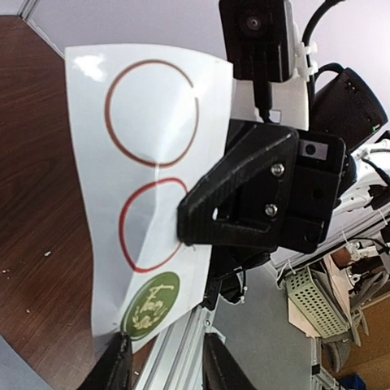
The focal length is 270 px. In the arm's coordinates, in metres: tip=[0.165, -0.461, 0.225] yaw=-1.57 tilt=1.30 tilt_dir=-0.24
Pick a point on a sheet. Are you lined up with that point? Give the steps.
Sheet: pixel (150, 106)
Spot straight below the gripper: (25, 373)
Gap right in the picture ≈ -0.051 m (as if seen from straight overhead; perspective puts the point's pixel right of the landing spot)
Gap up in the picture ≈ 0.040 m
Picture right, in the arm's axes = (cos(yaw), sin(yaw)) = (cos(-1.57), sin(-1.57)) = (0.001, -1.000)
Picture up, in the arm's axes = (-sin(yaw), cos(yaw)) = (1.000, 0.001)
Move = gap right * picture right + gap up * picture up = -0.051 * (0.001, -1.000) + 0.040 * (1.000, 0.001) = (0.040, 0.051) m
New position = tip + move = (0.165, -0.461) + (0.040, 0.051) = (0.205, -0.410) m
Length of the move = sqrt(0.040^2 + 0.051^2) = 0.065 m
Lined up (within 0.02 m)? 0.065 >= 0.02, so no
